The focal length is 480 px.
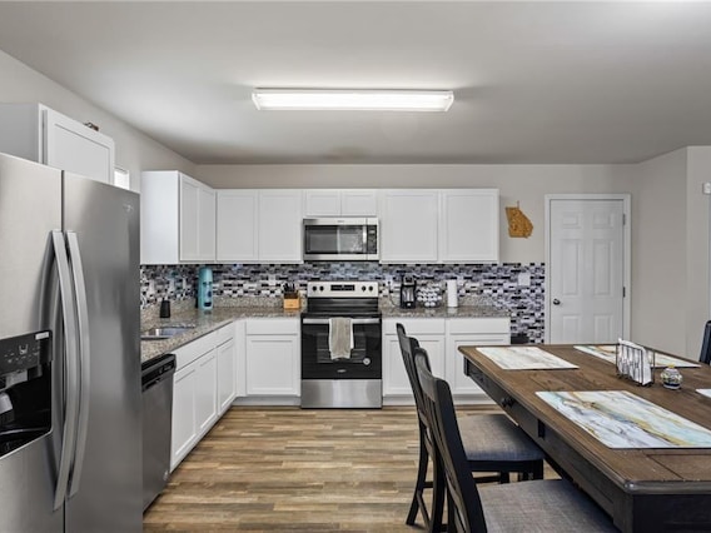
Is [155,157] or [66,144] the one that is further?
[155,157]

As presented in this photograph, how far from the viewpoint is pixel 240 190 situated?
4.76 meters

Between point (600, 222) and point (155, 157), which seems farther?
point (600, 222)

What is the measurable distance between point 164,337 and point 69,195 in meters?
1.91

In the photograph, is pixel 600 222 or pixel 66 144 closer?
pixel 66 144

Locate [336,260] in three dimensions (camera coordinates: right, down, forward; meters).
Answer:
(-0.19, -0.06, 4.69)

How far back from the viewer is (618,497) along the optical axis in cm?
118

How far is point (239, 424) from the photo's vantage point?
3987mm

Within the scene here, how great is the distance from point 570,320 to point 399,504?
3.36m

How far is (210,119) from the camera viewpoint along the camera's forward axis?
3.44 m

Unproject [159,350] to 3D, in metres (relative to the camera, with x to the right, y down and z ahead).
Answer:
(-1.07, 0.46, 2.61)

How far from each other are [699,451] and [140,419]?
2091 millimetres

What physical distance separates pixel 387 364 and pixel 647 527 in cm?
333

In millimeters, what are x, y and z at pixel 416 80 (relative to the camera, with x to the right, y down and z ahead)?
(345, -1058, 2717)

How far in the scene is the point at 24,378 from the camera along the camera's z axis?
1.41 metres

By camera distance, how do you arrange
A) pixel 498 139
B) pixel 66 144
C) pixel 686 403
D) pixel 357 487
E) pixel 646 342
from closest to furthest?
pixel 686 403, pixel 66 144, pixel 357 487, pixel 498 139, pixel 646 342

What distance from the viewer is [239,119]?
3423 mm

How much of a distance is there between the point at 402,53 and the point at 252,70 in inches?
32.0

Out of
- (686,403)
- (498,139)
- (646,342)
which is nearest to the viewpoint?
(686,403)

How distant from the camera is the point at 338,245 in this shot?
4675mm

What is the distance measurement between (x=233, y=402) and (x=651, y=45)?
4.11 meters

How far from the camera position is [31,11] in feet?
6.44

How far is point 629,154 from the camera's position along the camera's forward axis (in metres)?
4.70
